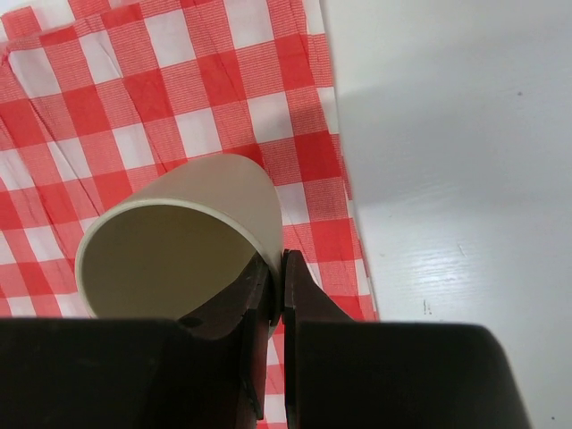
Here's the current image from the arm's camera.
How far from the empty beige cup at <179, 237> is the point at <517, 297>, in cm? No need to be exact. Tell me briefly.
Somewhere around 25 cm.
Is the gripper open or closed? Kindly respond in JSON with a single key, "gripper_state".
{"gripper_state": "closed"}
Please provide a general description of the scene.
A beige cup is held at its rim by the black fingers of a gripper. Beneath it, a red and white checkered cloth lies on a pale surface, which is otherwise bare apart from a few small specks and marks.
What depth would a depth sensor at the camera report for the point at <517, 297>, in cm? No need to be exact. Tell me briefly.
27 cm or so.
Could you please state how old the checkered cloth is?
The age of the checkered cloth cannot be determined from the photo.
